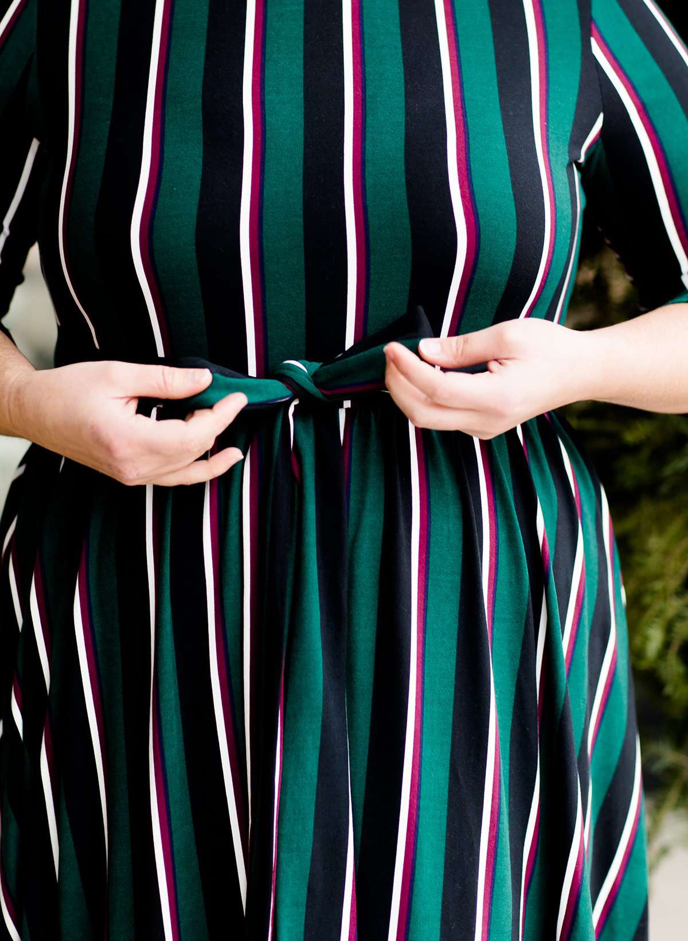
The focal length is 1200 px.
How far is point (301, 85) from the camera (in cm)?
82.9
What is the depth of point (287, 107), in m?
0.827
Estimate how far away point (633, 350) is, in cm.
88.1
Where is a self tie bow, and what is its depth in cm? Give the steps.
Pixel: (311, 376)
Opposite edges: (164, 404), (483, 364)
Size in pixels = √((483 − 164)² + (404 − 364)²) = 321 px
Real size ≈ 22.0 cm
Distance from the camera = focal length × real size ÷ size in pixels = 1200 × 22.0 ÷ 321 = 82.2 cm
